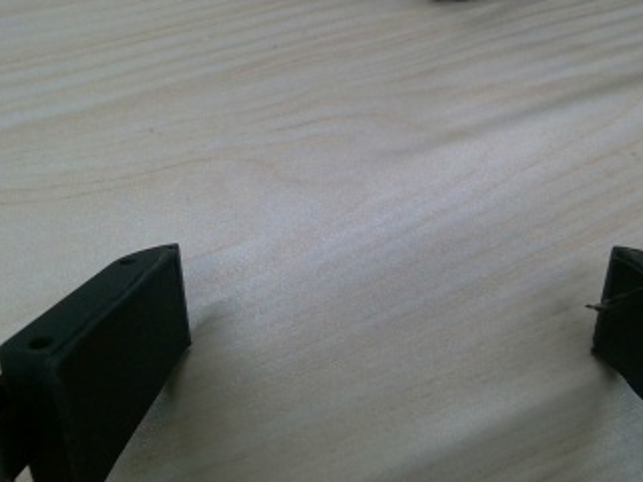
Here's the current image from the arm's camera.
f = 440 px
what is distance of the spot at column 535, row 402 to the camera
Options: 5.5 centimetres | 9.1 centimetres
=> 9.1 centimetres
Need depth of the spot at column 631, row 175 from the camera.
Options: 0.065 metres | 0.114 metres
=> 0.114 metres
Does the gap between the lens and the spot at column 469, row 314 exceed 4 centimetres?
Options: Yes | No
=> Yes
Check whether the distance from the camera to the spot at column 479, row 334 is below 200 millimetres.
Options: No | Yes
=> Yes
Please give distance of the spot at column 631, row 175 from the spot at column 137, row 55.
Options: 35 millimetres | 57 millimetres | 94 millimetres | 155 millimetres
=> 155 millimetres
